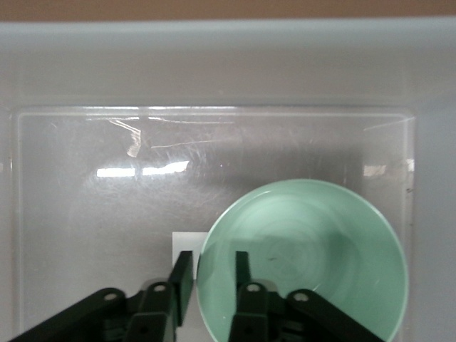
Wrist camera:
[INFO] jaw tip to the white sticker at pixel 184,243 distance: 0.053 metres
